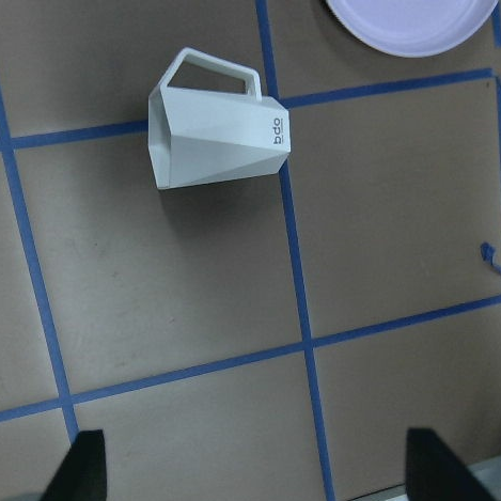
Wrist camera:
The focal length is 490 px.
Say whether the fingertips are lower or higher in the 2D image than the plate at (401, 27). In the 2D image, the fingertips appear lower than the plate at (401, 27).
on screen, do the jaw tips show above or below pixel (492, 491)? In the 2D image, the jaw tips are above pixel (492, 491).
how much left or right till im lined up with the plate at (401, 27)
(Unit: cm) Roughly 15.8 cm to the right for the plate at (401, 27).
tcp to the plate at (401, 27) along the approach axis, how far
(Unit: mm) Estimated 329 mm.
